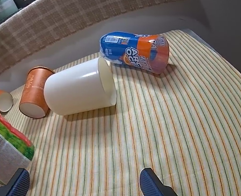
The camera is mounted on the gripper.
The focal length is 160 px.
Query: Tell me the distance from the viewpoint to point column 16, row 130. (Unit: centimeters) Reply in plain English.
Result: Around 17.9cm.
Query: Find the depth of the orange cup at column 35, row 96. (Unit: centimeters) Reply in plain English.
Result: Roughly 25.5cm from the viewpoint.
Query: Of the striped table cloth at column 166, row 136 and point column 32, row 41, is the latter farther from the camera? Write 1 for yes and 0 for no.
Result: 1
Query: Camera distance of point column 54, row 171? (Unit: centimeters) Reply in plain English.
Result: It's 18.8cm away.
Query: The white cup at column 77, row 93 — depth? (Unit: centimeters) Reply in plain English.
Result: Roughly 21.1cm from the viewpoint.
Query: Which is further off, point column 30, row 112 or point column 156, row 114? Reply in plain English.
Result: Point column 30, row 112 is deeper.
